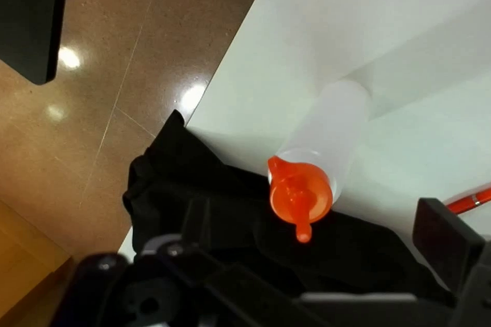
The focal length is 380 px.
Tell me the width of the lid at <303, 188> in the real world. I need it in mm. A rough figure will do. Answer: 42 mm
Depth to the bottle at <337, 124>, please. I need it in mm. A rough figure will do. Answer: 305 mm
Need depth of the lid at <303, 188> from the camera. I need it in mm. A rough figure will do. Answer: 250 mm
